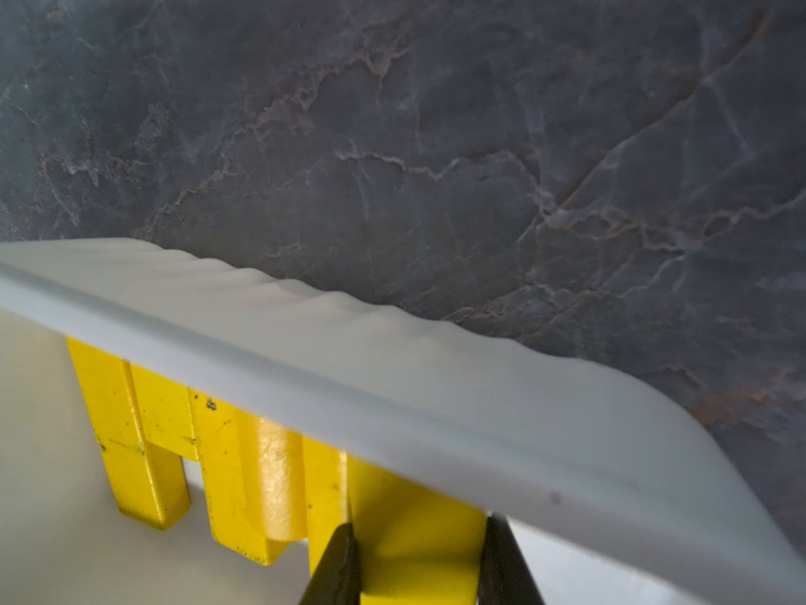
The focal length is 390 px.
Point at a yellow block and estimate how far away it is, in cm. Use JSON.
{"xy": [417, 530], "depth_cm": 8.5}
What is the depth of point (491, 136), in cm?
9.0
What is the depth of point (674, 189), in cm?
8.0
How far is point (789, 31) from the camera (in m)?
0.067
